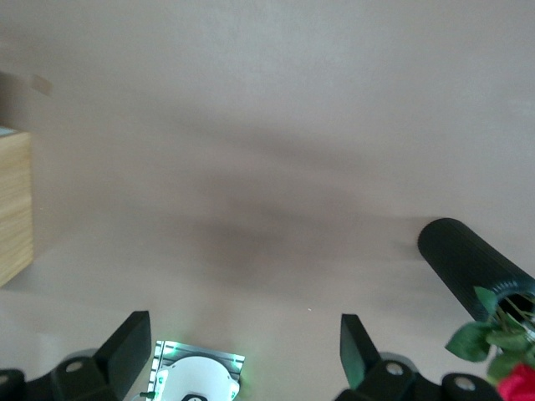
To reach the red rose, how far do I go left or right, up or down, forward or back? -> Right 10.3 in, then down 5.6 in, then forward 5.5 in
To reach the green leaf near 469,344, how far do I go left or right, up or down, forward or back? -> Right 9.7 in, then down 5.2 in, then forward 7.7 in
